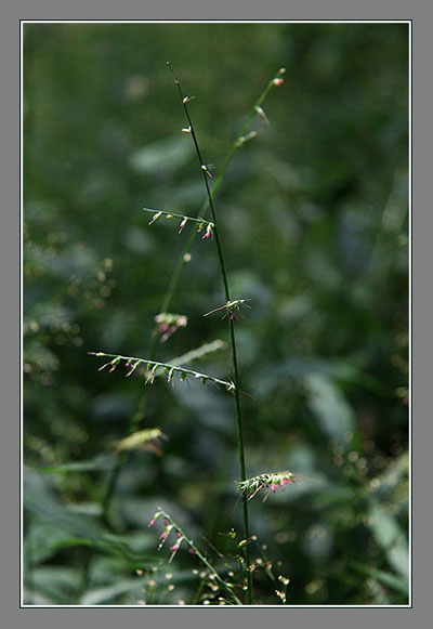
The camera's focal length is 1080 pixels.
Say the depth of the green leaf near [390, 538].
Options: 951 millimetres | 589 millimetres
589 millimetres
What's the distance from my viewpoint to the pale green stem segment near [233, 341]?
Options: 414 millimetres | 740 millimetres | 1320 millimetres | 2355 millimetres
414 millimetres
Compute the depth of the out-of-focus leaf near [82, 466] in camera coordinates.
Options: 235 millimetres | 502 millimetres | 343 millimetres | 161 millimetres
502 millimetres
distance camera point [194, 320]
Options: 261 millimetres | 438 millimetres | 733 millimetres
733 millimetres
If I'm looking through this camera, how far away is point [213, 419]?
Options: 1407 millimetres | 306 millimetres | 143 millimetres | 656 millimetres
656 millimetres
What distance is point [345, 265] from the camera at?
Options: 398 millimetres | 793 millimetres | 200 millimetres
793 millimetres
